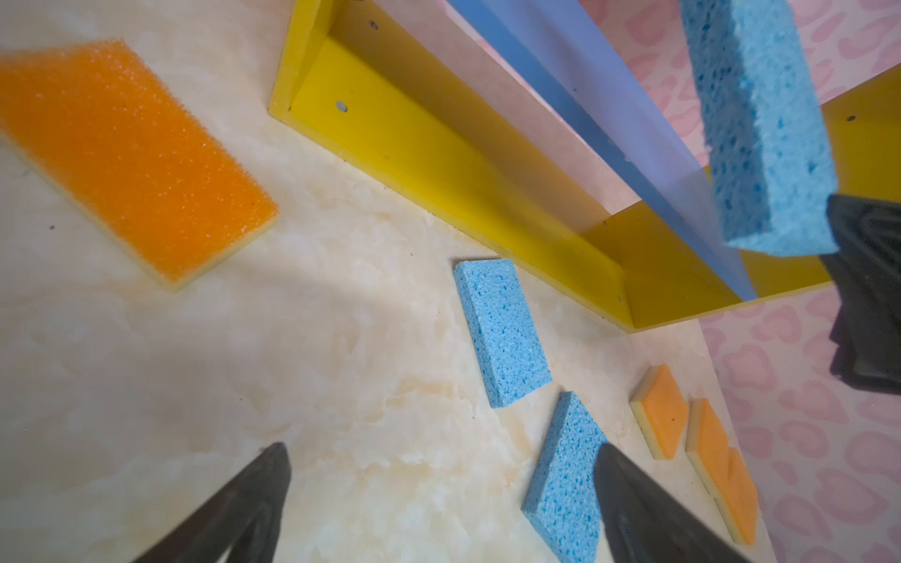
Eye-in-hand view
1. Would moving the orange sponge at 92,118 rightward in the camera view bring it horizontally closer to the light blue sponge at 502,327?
Yes
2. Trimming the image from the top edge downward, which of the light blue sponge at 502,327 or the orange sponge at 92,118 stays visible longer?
The light blue sponge
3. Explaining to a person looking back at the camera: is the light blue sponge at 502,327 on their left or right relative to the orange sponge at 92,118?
Left
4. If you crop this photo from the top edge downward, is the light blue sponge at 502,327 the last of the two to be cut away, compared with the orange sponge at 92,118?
Yes
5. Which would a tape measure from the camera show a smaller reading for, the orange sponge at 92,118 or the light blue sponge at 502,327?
The orange sponge
